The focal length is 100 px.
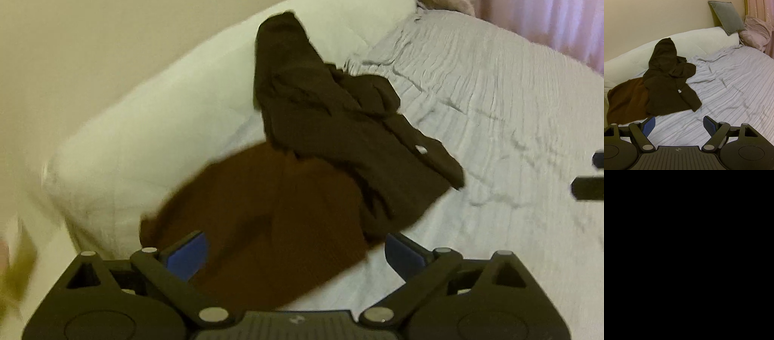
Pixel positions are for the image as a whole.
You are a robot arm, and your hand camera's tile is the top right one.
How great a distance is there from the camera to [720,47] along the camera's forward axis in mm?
824

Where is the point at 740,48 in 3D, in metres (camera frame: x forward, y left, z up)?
(0.881, -0.518, 0.361)

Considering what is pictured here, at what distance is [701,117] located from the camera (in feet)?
1.404

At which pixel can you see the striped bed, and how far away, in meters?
(741, 93), 0.509 meters

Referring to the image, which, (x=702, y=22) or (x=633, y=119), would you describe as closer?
(x=633, y=119)

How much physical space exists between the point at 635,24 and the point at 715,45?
629 millimetres

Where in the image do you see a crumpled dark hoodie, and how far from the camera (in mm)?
[670, 85], 455 mm

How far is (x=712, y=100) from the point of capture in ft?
1.583

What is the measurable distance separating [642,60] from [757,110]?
0.711 metres

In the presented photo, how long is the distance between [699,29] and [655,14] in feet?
1.338

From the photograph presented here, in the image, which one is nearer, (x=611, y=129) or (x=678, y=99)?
(x=611, y=129)

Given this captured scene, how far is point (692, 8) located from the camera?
0.690 meters

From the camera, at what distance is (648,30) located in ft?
2.008

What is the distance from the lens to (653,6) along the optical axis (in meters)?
0.534

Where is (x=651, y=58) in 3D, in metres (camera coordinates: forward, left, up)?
(0.581, 0.227, 0.165)

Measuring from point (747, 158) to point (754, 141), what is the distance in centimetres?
2.0

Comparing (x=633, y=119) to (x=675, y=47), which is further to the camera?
(x=675, y=47)

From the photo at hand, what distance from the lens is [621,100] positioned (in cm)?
46.7

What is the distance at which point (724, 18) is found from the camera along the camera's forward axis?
0.785 m
